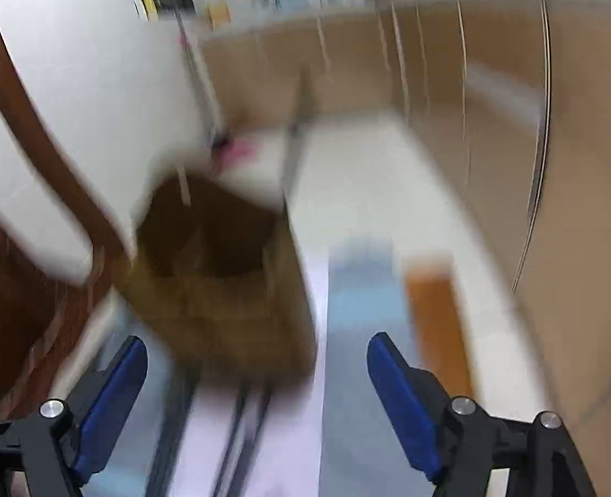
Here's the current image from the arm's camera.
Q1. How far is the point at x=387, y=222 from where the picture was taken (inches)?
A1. 46.4

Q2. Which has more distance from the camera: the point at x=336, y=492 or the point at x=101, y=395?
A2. point at x=336, y=492

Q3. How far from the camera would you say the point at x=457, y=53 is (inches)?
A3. 31.5

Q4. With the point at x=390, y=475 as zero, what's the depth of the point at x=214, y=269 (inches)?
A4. 2.5

